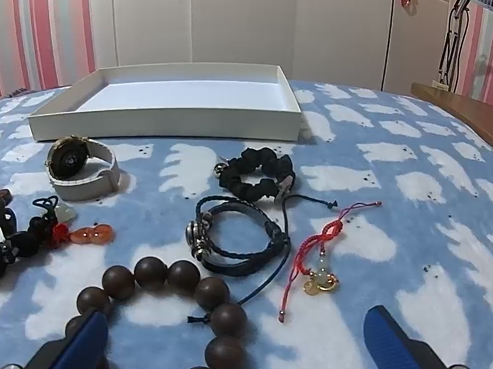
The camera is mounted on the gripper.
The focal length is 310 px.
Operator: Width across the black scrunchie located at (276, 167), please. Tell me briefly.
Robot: Close to 6.3 cm.
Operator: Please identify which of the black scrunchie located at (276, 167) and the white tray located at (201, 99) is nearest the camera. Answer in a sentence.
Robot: It looks like the black scrunchie is nearer.
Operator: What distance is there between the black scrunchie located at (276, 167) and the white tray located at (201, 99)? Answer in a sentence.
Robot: I get 22.5 cm.
